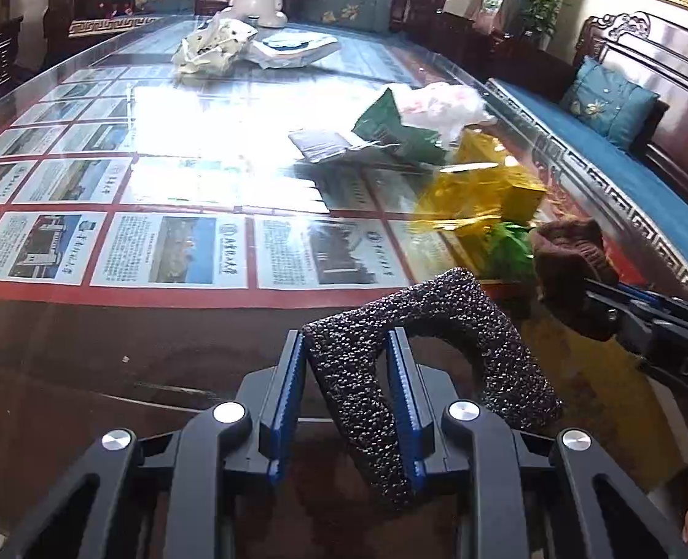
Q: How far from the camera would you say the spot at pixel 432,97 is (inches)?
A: 14.6 in
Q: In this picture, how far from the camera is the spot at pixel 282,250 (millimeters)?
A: 244 mm
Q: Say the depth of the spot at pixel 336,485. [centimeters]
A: 14.6 cm
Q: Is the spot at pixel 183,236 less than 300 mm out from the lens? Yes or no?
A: Yes
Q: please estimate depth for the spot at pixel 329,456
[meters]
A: 0.156 m
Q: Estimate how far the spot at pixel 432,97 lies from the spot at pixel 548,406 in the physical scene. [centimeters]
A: 35.6 cm
